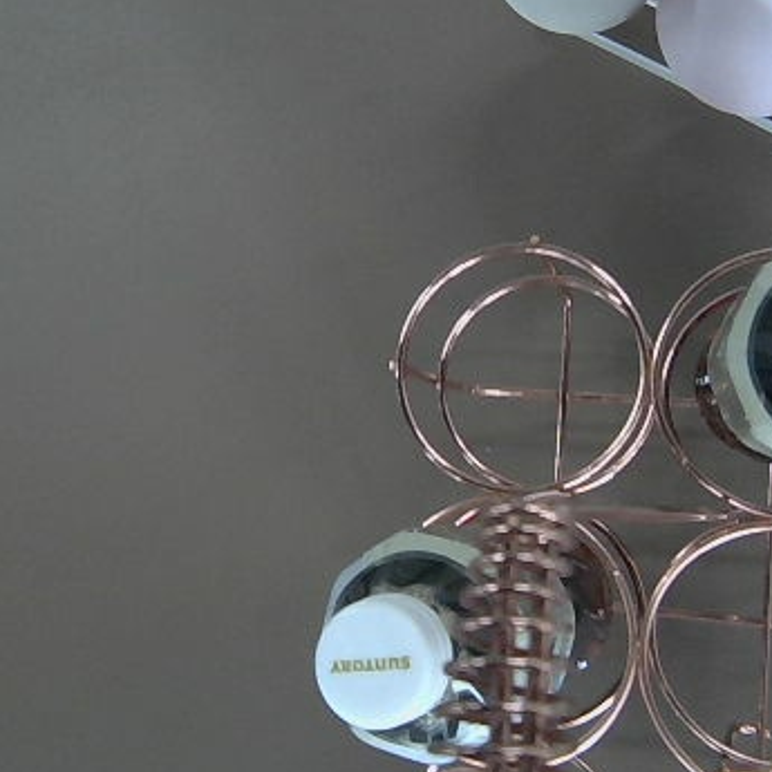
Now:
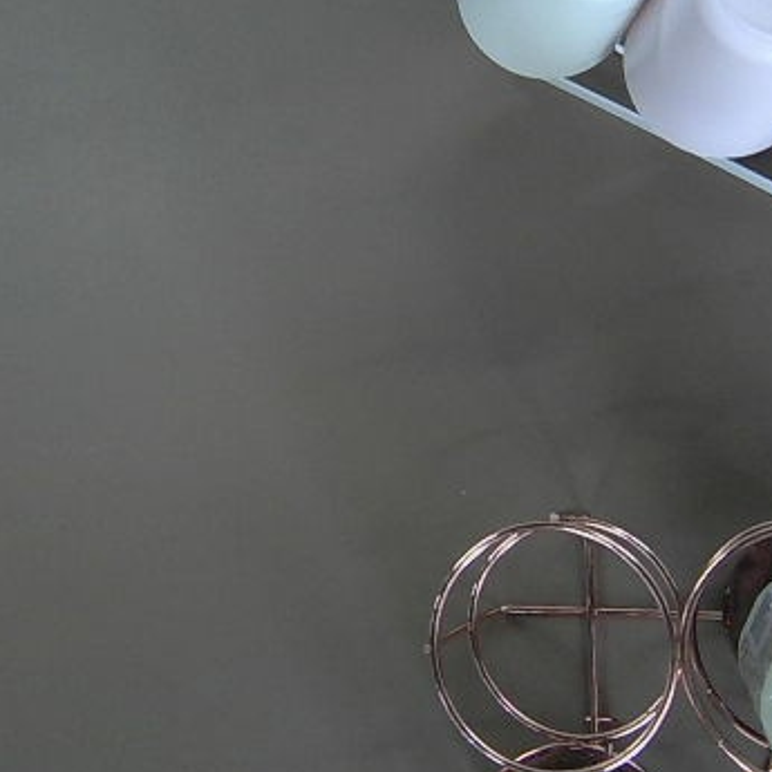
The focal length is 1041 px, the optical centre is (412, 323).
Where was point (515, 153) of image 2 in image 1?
[544, 111]
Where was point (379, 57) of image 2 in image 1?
[401, 10]
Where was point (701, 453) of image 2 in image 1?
hidden
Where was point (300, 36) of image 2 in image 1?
out of view
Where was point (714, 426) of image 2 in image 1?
out of view
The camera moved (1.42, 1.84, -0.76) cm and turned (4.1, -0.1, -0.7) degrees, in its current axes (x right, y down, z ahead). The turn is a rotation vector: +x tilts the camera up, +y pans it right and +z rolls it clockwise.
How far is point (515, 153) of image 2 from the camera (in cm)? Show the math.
Match in image 1: (544, 111)
Lens distortion: small
With the camera's turn undone = (544, 111) rotated by (-4.1, 0.1, 0.7) degrees = (546, 189)
Parallax in y = 189 − 153 = 36 px
Pixels from centre = 189 − 323 = -134 px
Depth = (focal length × move down − pixels from centre × move ahead) / parallax = (1041 × 1.84 − (-134) × (-0.76)) / 36 = (1915.44 − 101.84) / 36 = 1813.6 / 36 = 50.4 cm
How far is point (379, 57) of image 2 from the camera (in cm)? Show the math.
Match in image 1: (401, 10)
Lens distortion: small
With the camera's turn undone = (401, 10) rotated by (-4.1, 0.1, 0.7) degrees = (406, 90)
Parallax in y = 90 − 57 = 33 px
Pixels from centre = 90 − 323 = -233 px
Depth = (focal length × move down − pixels from centre × move ahead) / parallax = (1041 × 1.84 − (-233) × (-0.76)) / 33 = (1915.44 − 177.08) / 33 = 1738.36 / 33 = 52.7 cm
